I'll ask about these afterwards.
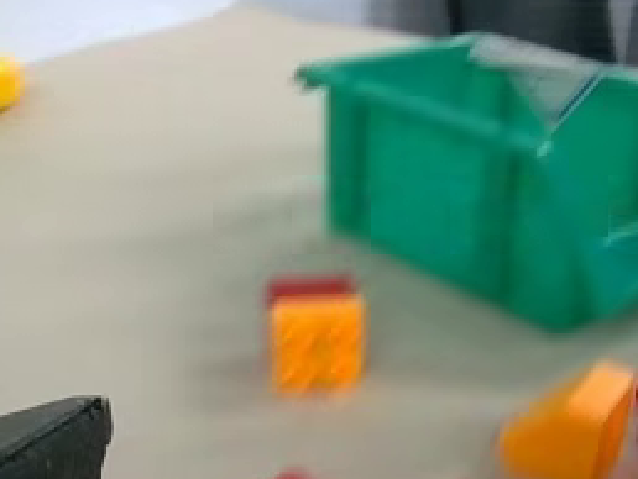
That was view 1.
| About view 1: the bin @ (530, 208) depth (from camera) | 38 cm |
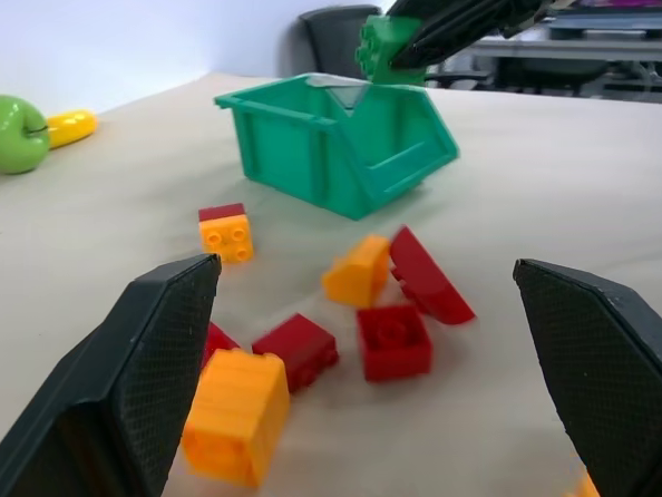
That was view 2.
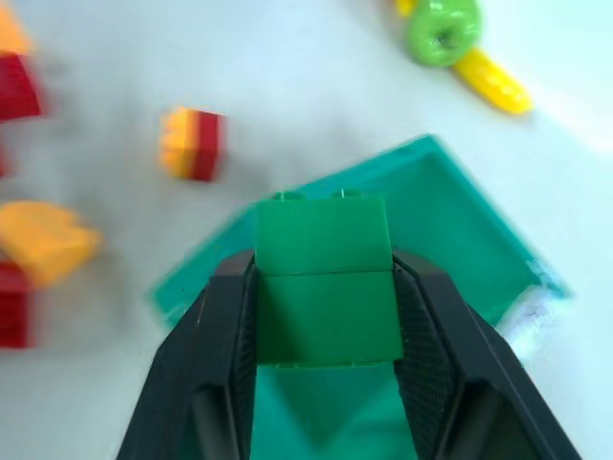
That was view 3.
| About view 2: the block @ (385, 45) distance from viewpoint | 27 cm |
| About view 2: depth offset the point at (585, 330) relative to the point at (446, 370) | -14 cm |
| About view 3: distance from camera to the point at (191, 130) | 21 cm |
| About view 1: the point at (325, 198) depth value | 53 cm |
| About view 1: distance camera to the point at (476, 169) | 40 cm |
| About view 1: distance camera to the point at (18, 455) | 8 cm |
